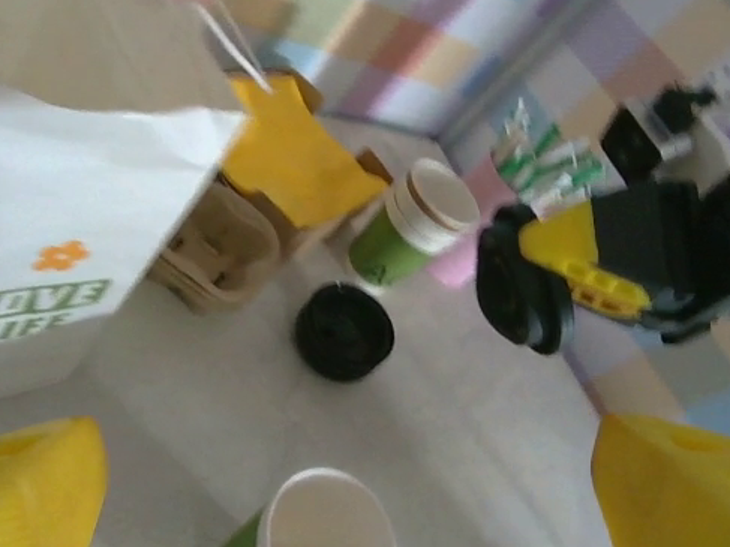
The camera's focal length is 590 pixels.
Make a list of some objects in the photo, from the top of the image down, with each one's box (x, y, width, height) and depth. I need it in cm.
1. yellow cloth: [223, 73, 164, 155], 66.4 cm
2. pink cup: [427, 156, 89, 133], 74.3 cm
3. green paper cup: [348, 159, 132, 130], 56.8 cm
4. black plastic lid: [475, 204, 99, 151], 29.7 cm
5. black plastic lid: [294, 283, 100, 99], 55.4 cm

